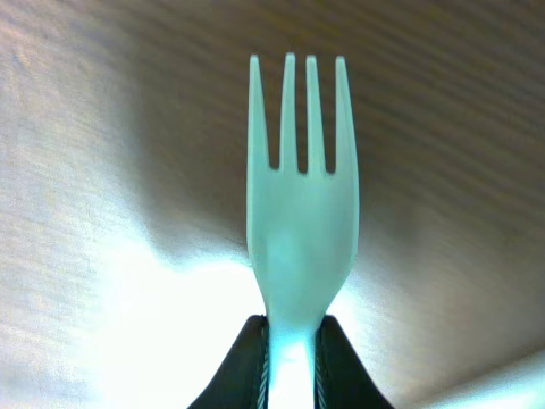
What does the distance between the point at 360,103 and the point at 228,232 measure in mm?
50

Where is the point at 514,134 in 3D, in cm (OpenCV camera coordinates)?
(6.5, -1.9, 9.6)

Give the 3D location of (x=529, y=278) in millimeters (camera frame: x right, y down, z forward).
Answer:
(81, 24, 112)

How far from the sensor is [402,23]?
0.285 ft

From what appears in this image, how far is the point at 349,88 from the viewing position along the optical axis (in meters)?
0.092

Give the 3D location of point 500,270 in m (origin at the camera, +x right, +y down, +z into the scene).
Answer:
(0.071, 0.021, 0.111)

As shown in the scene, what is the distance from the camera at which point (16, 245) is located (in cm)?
10.9

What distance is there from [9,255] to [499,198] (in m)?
0.143

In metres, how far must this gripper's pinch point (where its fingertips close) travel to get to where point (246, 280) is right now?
0.023

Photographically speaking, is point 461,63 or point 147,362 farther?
point 147,362

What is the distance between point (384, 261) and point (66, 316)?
0.330 ft

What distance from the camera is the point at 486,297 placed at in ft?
0.376

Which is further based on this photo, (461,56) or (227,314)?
(227,314)

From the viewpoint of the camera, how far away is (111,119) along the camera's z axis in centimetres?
9.6

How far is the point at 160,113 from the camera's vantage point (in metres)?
0.095

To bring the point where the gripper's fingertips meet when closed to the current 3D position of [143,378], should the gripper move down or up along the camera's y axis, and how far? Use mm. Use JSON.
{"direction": "down", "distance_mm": 25}

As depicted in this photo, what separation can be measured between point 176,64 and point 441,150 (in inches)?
2.84

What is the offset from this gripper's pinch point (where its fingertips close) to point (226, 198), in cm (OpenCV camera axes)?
(-1.6, -3.6, 0.8)

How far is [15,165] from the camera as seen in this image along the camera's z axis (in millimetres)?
99

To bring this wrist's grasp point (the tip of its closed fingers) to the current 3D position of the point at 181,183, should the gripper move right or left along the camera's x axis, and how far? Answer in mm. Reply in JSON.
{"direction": "left", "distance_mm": 28}

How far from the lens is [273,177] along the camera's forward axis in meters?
0.090

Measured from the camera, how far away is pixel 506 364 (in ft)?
0.408

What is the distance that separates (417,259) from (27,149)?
0.113 m

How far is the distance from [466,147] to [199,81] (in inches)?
2.84
